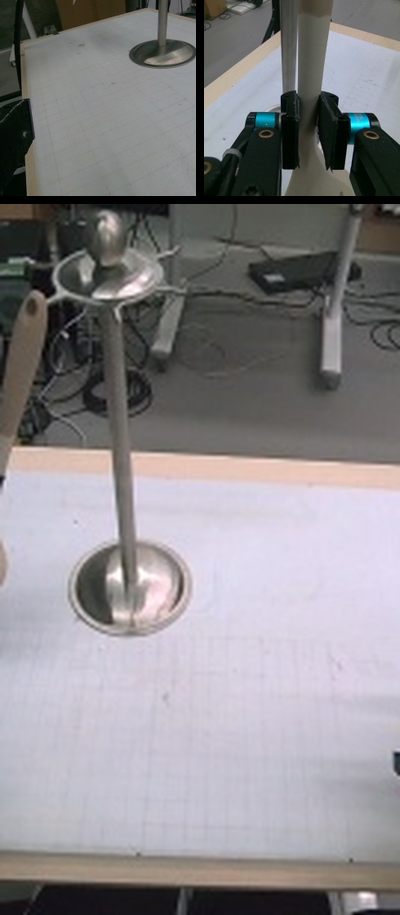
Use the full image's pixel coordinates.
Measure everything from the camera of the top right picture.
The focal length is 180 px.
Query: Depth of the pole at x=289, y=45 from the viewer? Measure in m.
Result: 0.200 m
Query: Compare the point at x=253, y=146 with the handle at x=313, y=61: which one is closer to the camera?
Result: the point at x=253, y=146
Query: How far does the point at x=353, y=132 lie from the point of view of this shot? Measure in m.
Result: 0.080 m
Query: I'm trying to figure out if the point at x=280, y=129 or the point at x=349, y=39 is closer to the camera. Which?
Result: the point at x=280, y=129
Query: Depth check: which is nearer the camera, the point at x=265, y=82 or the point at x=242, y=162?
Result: the point at x=242, y=162
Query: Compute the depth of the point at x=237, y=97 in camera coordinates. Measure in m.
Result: 0.427 m
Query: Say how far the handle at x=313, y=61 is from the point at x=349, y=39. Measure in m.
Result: 0.581 m
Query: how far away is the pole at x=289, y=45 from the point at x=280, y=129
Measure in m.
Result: 0.142 m
